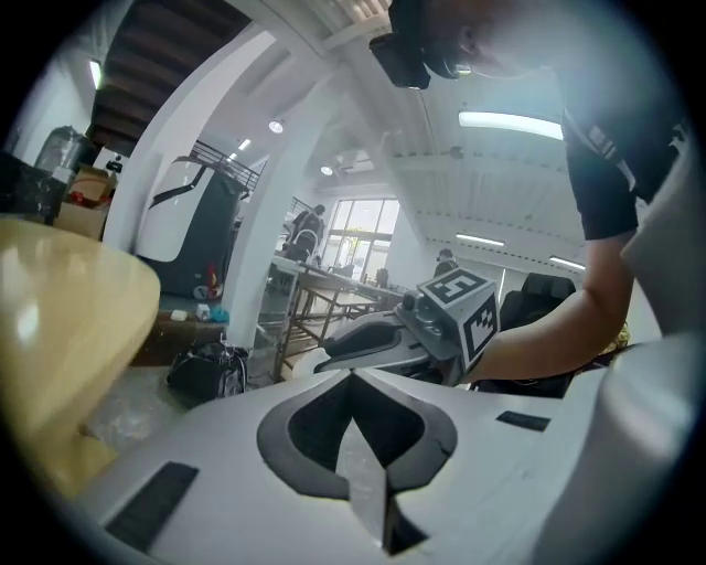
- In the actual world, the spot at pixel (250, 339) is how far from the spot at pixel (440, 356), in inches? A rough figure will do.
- About 51 in.
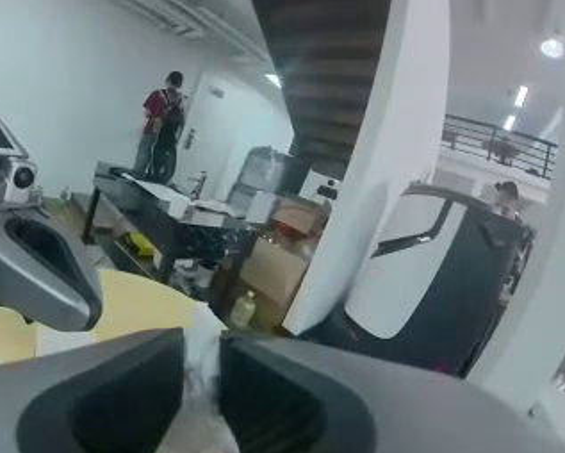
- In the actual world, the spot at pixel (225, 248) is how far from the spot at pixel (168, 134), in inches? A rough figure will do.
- About 82 in.
